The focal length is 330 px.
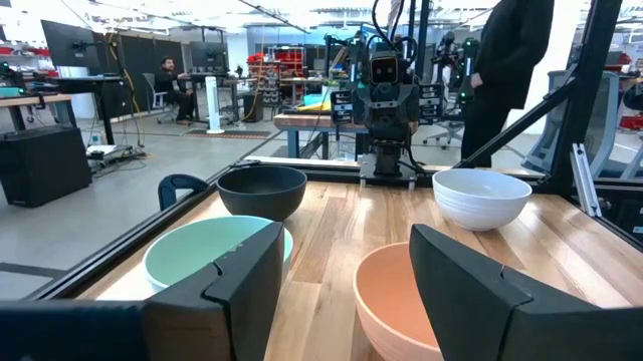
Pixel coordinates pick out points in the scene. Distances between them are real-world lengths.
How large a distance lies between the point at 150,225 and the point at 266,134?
14.940ft

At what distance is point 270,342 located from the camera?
319mm

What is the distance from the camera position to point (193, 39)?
502.9cm

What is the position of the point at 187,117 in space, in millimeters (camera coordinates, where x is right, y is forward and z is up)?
(-2346, 5576, 1135)

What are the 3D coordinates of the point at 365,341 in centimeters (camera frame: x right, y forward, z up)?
(4.1, 31.9, -15.6)

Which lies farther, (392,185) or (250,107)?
(250,107)

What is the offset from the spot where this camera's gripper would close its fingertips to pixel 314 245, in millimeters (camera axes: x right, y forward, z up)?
(-24, 387, -75)

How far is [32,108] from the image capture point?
10.298ft

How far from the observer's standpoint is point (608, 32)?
590 mm

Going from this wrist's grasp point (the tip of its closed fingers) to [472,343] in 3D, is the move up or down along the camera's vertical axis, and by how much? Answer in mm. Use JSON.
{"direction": "down", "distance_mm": 17}

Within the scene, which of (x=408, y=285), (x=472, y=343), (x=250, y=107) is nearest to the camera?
(x=472, y=343)

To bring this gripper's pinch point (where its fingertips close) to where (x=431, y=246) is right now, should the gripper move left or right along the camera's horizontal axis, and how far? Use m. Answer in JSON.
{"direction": "right", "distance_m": 0.019}

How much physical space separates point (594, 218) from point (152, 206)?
9.704 ft

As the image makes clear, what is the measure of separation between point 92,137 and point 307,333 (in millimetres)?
4512

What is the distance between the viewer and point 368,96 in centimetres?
51.7

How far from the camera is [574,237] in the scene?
1.681ft

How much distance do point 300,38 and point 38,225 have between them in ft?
12.770

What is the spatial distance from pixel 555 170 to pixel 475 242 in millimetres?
327

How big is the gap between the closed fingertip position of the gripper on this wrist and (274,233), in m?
0.029

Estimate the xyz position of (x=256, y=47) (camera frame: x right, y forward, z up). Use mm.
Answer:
(-1027, 4963, 2087)

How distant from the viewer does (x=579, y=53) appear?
615 millimetres

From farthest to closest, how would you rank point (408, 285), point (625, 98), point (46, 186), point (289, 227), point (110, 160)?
1. point (110, 160)
2. point (46, 186)
3. point (625, 98)
4. point (289, 227)
5. point (408, 285)

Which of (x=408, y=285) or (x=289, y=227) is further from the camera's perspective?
(x=289, y=227)

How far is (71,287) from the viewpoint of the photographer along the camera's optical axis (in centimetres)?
37.7

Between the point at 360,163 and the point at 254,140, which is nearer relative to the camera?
the point at 360,163

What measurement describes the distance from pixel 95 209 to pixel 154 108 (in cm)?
292.2

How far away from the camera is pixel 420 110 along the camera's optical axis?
54.6 cm
